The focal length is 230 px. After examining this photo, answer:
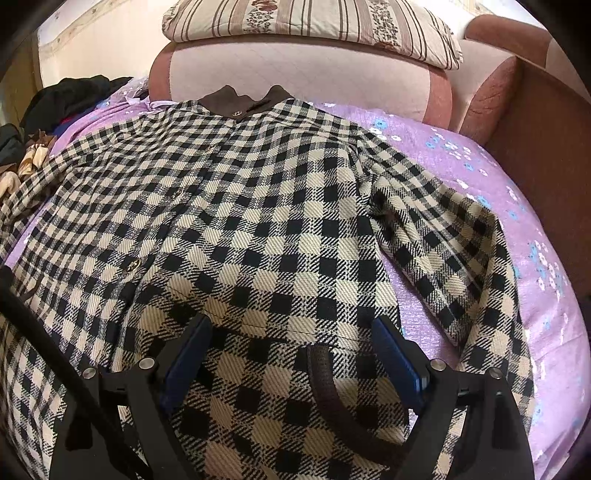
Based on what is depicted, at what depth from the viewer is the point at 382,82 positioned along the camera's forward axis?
343 millimetres

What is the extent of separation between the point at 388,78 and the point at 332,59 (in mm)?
122

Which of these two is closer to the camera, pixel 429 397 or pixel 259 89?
pixel 429 397

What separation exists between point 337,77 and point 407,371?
481 mm

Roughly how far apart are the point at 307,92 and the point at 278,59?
0.309ft

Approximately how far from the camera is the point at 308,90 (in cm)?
36.5

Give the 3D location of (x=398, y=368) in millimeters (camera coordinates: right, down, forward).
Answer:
(42, 45, 73)

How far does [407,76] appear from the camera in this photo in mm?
328

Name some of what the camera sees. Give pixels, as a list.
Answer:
- brown side board (547, 177)

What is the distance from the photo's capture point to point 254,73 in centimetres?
33.9

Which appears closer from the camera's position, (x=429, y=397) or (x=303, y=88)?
(x=429, y=397)

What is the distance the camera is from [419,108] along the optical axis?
1.216 ft

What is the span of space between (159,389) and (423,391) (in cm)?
8.9

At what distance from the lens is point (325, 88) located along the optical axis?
361 mm

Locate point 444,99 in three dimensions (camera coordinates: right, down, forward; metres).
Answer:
(0.362, -0.363, 0.353)

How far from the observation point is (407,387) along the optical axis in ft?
0.21

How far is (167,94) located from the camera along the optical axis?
1.154 ft
